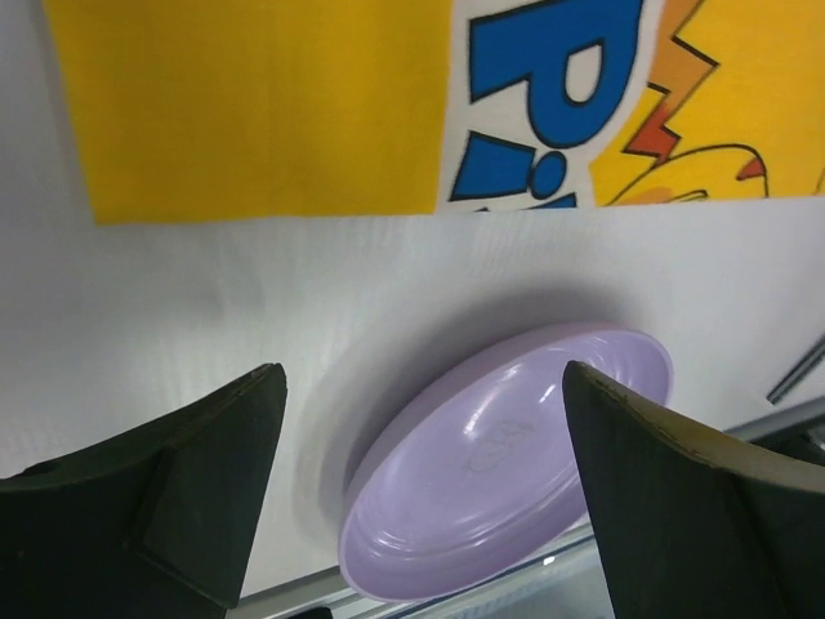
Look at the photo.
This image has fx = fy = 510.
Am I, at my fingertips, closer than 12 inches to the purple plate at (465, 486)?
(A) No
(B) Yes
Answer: (B) Yes
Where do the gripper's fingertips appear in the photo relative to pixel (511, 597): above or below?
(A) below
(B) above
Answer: (B) above
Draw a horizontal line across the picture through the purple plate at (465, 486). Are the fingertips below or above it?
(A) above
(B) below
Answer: (A) above
